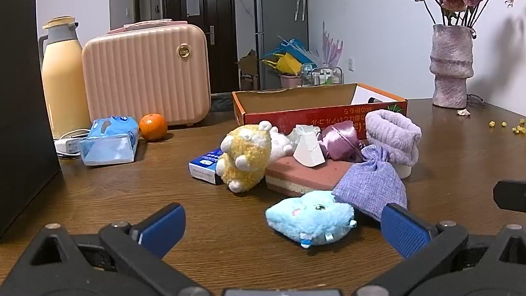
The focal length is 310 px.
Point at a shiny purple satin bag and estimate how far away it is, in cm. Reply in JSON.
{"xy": [339, 139], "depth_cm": 40.9}
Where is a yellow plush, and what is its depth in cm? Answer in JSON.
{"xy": [244, 155], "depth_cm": 35.2}
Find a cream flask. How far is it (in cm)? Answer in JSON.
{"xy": [61, 74], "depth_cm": 59.4}
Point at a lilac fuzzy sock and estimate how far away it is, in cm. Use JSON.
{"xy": [395, 139], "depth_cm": 39.1}
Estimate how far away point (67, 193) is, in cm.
38.9
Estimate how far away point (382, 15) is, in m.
1.606
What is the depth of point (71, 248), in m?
0.070
